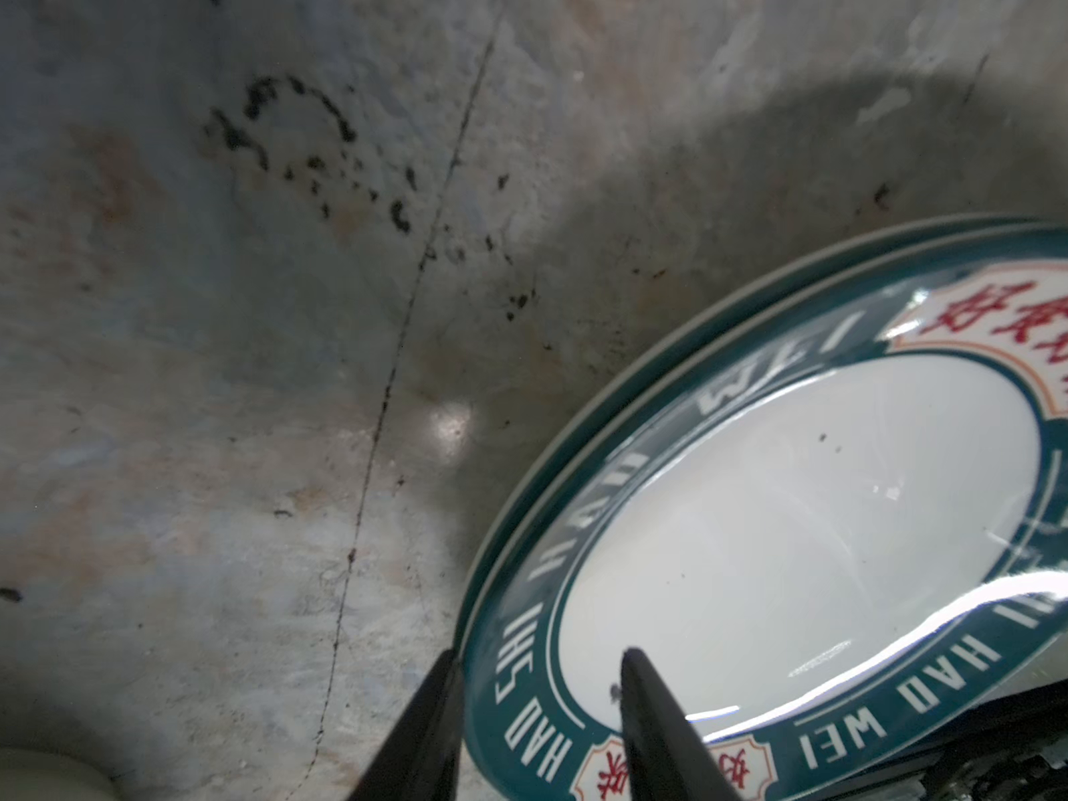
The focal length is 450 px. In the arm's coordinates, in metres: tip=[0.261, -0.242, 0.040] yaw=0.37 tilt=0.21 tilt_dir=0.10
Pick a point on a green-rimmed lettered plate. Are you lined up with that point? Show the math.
Green-rimmed lettered plate: at (800, 511)
Where the gripper would land: (526, 616)
Error right in the picture ≈ 0.078 m
Error up in the picture ≈ 0.008 m
Picture right, in the arm's axes = (cos(yaw), sin(yaw)) = (cos(0.37), sin(0.37)) = (0.932, 0.362)
Picture up, in the arm's axes = (-sin(yaw), cos(yaw)) = (-0.362, 0.932)
Move = error right × picture right + error up × picture up = 0.078 × (0.932, 0.362) + 0.008 × (-0.362, 0.932) = (0.070, 0.036) m
New position = tip + move = (0.261, -0.242) + (0.070, 0.036) = (0.331, -0.206) m
Distance to move = √(0.070² + 0.036²) = 0.079 m
Lined up (within 0.02 m)? 0.079 ≥ 0.02, so no
